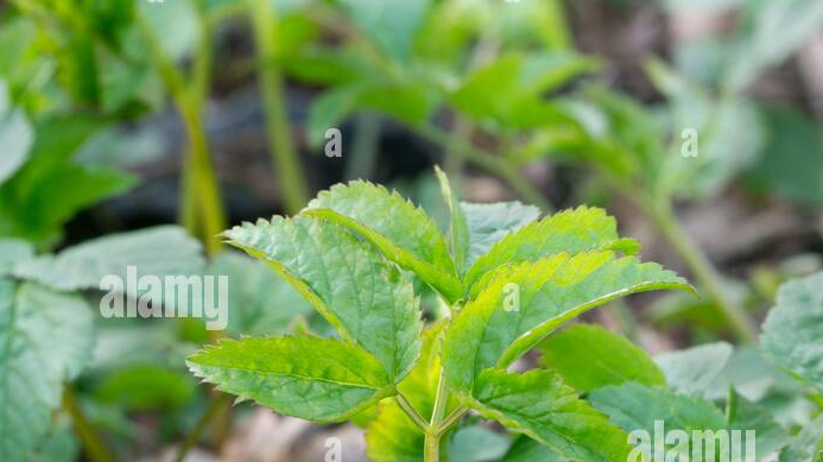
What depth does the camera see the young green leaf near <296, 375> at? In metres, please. 0.573 m.
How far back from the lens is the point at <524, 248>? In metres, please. 0.582 m.
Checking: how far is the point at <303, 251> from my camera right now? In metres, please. 0.579 m.
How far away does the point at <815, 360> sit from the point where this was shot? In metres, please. 0.646 m.
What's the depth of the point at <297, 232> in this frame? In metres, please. 0.580 m.
